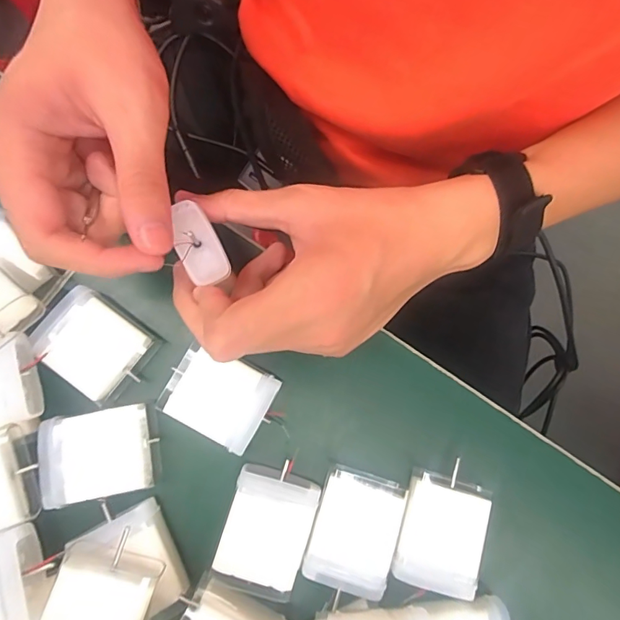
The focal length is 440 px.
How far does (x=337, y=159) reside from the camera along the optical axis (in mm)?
378

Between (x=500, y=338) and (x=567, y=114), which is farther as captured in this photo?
(x=500, y=338)

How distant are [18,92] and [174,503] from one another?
20.2 centimetres

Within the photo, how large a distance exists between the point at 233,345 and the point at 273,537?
10.9 cm

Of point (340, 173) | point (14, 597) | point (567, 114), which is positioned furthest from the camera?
point (340, 173)

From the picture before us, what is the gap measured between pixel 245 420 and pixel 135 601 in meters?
0.084

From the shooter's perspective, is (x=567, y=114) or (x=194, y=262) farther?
(x=567, y=114)

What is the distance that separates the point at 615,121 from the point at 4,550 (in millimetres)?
376

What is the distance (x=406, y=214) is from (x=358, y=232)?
31mm

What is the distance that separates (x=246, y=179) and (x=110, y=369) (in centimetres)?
23.9

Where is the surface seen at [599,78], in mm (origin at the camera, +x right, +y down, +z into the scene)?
(153, -123, 216)

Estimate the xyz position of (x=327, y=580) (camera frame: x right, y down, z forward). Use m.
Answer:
(0.009, 0.128, 0.226)

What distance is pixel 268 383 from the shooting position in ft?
0.764

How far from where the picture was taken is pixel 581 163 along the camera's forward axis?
0.819 feet

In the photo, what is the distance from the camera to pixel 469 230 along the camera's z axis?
227 millimetres

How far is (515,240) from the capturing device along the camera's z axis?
234mm

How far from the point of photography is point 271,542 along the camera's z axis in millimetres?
228

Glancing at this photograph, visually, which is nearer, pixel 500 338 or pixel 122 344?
pixel 122 344

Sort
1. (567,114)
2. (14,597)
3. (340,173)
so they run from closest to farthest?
1. (14,597)
2. (567,114)
3. (340,173)

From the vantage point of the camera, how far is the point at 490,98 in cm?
23.3

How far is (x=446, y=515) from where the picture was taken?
231 mm

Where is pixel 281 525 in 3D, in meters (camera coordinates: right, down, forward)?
(-0.013, 0.104, 0.229)

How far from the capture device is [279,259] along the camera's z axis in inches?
9.49
